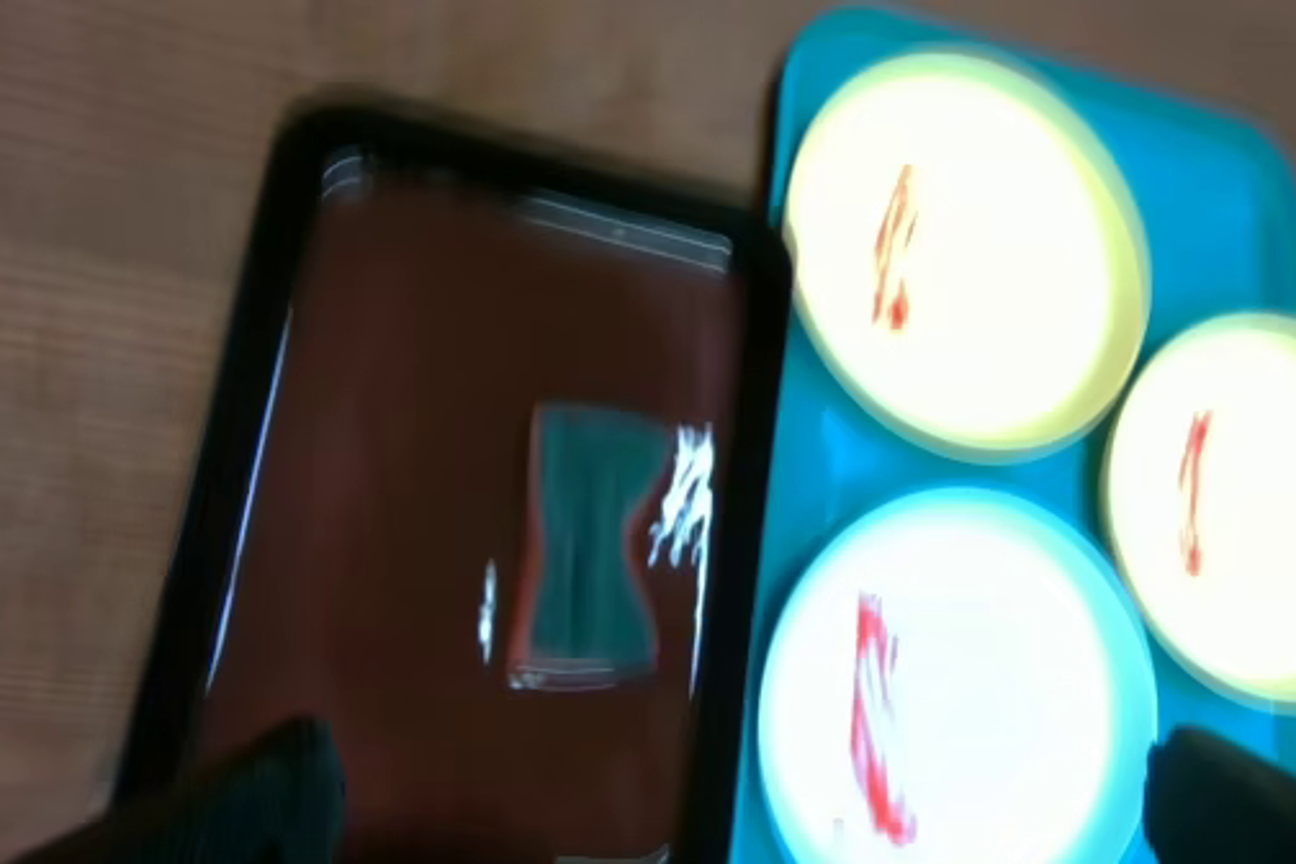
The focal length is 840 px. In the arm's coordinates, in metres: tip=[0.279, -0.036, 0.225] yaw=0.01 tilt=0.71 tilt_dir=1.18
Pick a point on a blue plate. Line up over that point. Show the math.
Blue plate: at (952, 708)
Where the gripper would land: (546, 661)
Gap right in the picture ~ 0.173 m
Gap up in the picture ~ -0.021 m
Picture right, in the arm's axes = (cos(yaw), sin(yaw)) = (cos(0.01), sin(0.01)) = (1.000, 0.010)
Picture up, in the arm's axes = (-sin(yaw), cos(yaw)) = (-0.010, 1.000)
Move = gap right * picture right + gap up * picture up = 0.173 * (1.000, 0.010) + (-0.021) * (-0.010, 1.000) = (0.173, -0.019) m
New position = tip + move = (0.279, -0.036) + (0.173, -0.019) = (0.452, -0.055) m
Length of the move = sqrt(0.173**2 + (-0.019)**2) = 0.174 m
Lined up to begin with (within 0.02 m)? 0.174 >= 0.02, so no
